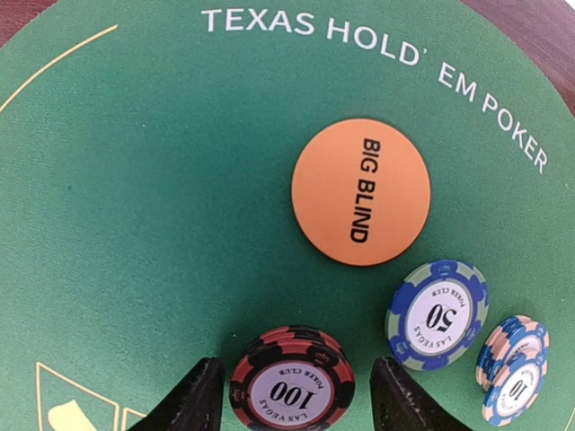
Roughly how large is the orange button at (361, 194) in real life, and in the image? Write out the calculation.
Actual size ≈ 4.9 cm
Edges: (361, 118), (361, 265)
Apparent size = 265 − 118 = 147 px
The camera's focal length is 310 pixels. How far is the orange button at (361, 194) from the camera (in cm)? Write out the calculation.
Distance from the camera = focal length × actual size ÷ apparent size = 310 × 4.9 ÷ 147 = 10.3 cm
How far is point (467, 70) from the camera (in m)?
0.107
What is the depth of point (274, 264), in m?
0.098
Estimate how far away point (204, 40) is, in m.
0.096
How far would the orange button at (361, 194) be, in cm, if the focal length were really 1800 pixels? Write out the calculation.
Distance from the camera = focal length × actual size ÷ apparent size = 1800 × 4.9 ÷ 147 = 60.0 cm
